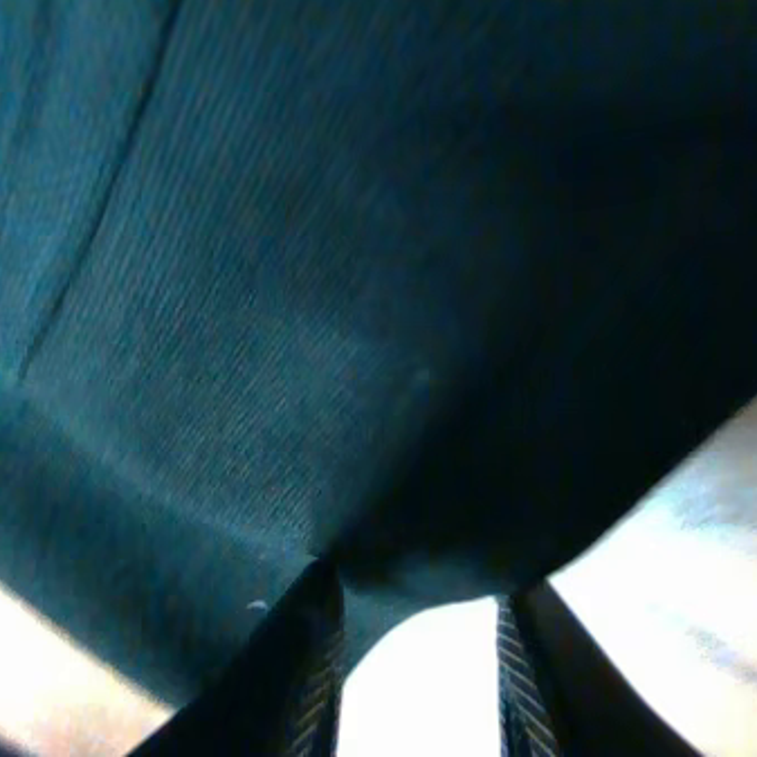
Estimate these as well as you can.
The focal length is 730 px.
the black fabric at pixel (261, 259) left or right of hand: left
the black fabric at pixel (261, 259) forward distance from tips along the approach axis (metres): 0.032
